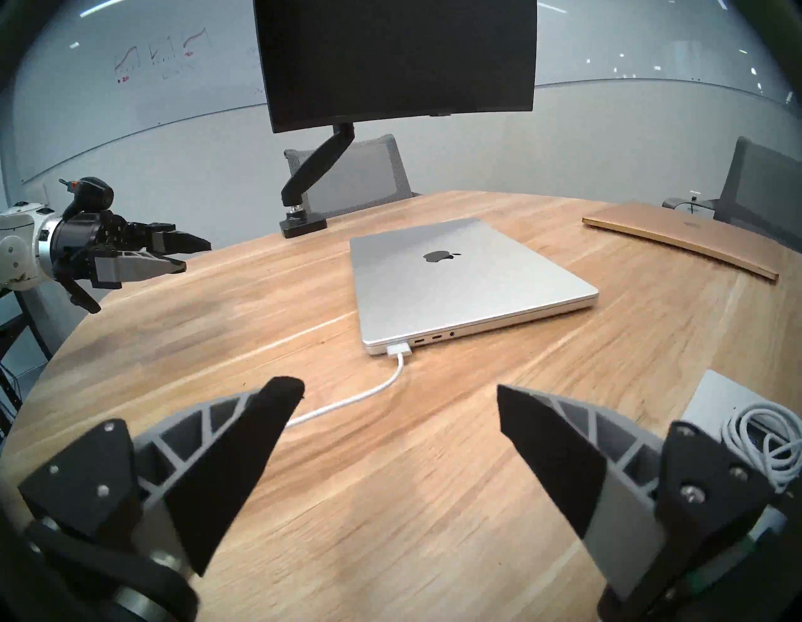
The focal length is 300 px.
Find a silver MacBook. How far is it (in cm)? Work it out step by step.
Pixel: (441, 282)
Opposite edges: (356, 297), (552, 262)
Size in the image = sqrt((552 - 356)**2 + (297 - 262)**2) = 199 px
Real size ~ 21.6 cm
Depth = focal length * real size / size in the image = 300 * 21.6 / 199 = 32.6 cm
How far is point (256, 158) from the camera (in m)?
1.651
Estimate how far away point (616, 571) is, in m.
0.048
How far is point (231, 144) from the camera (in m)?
1.557
